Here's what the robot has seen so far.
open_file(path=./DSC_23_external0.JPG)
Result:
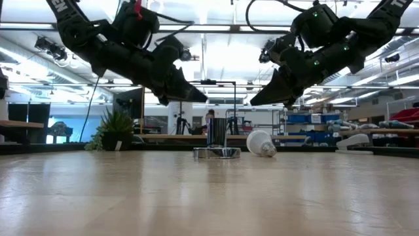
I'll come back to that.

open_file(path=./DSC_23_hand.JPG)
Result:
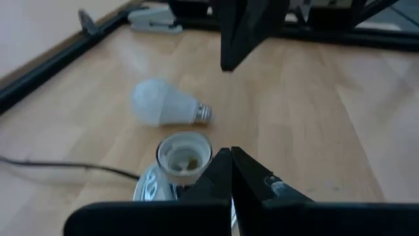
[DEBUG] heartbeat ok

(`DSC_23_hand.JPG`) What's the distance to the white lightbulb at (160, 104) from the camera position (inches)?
9.7
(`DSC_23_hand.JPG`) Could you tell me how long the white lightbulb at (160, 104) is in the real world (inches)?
3.1
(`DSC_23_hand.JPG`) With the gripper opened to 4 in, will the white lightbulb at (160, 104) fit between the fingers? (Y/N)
Y
